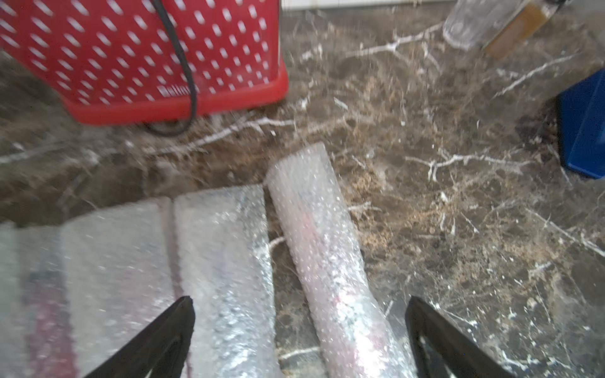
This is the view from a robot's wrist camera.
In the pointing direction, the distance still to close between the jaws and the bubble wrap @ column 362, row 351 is 4 centimetres.
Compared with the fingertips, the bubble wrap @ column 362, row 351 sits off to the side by 6 centimetres right.
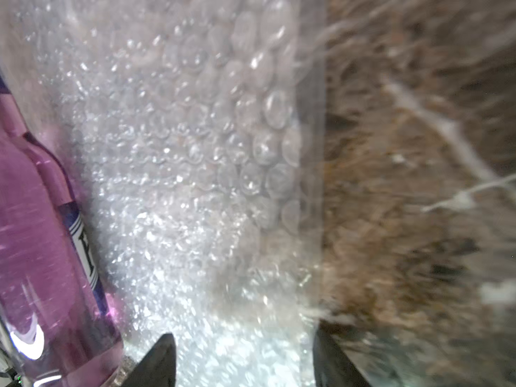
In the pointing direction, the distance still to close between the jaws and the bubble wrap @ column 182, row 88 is 4 centimetres.
